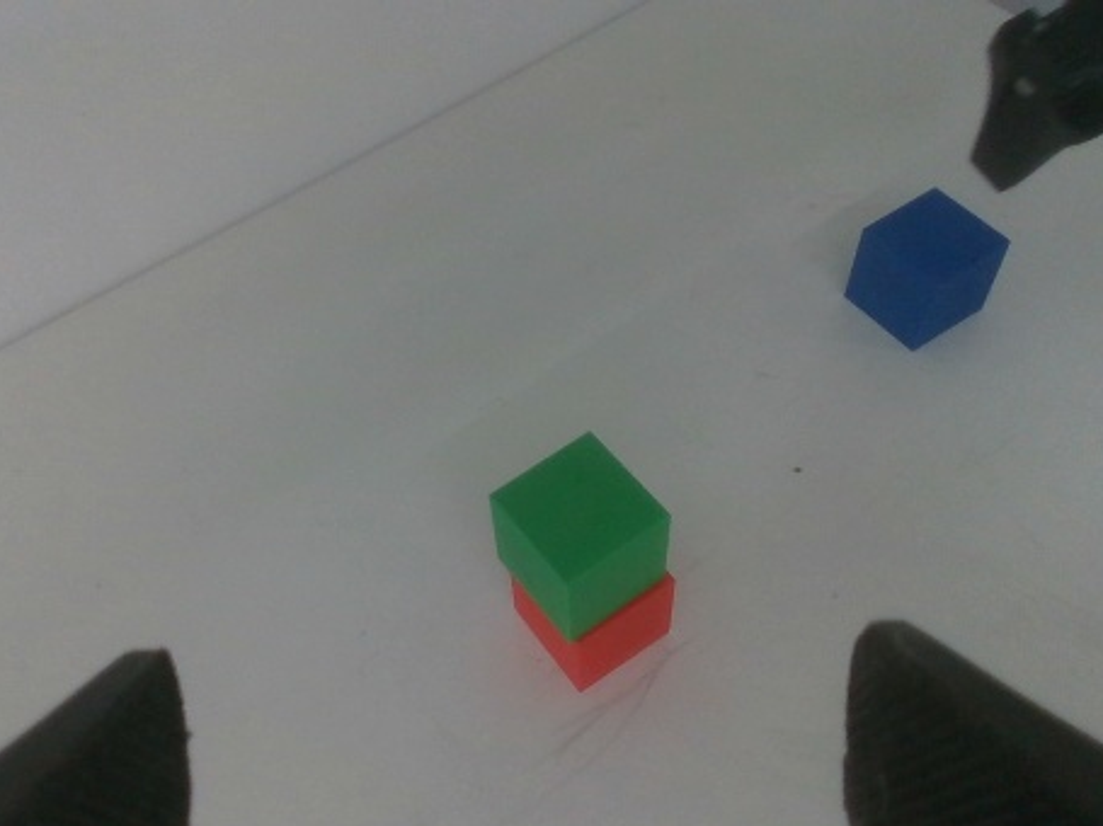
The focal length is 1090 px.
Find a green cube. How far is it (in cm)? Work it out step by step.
Pixel: (583, 524)
Opposite edges: (531, 469), (634, 598)
Size in pixels = √((634 - 531)² + (598 - 469)²) = 165 px
Physical size ≈ 6.7 cm
Depth = focal length · physical size / size in pixels = 1090 · 6.7 / 165 = 44.3 cm
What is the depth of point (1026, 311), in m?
0.578
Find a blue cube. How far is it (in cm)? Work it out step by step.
Pixel: (929, 253)
Opposite edges: (871, 222), (976, 308)
Size in pixels = √((976 - 871)² + (308 - 222)²) = 136 px
Physical size ≈ 7.1 cm
Depth = focal length · physical size / size in pixels = 1090 · 7.1 / 136 = 56.9 cm
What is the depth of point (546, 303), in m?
0.624
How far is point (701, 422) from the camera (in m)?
0.563
